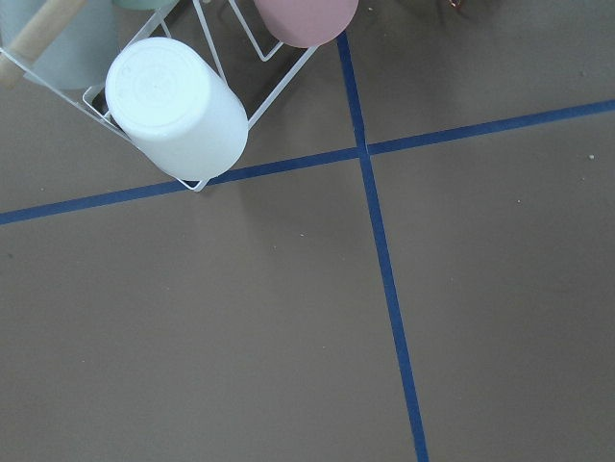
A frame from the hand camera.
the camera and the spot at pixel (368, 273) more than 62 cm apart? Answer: no
